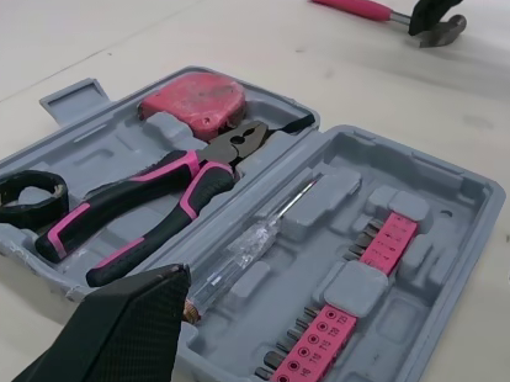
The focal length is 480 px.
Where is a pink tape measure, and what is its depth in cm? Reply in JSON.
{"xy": [192, 101], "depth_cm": 32.7}
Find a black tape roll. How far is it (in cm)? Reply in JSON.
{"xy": [21, 191], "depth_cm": 25.8}
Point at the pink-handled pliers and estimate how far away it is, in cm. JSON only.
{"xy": [203, 189], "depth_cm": 26.5}
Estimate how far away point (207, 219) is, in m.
0.251
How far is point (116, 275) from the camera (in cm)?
21.8
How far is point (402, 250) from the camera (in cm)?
24.5
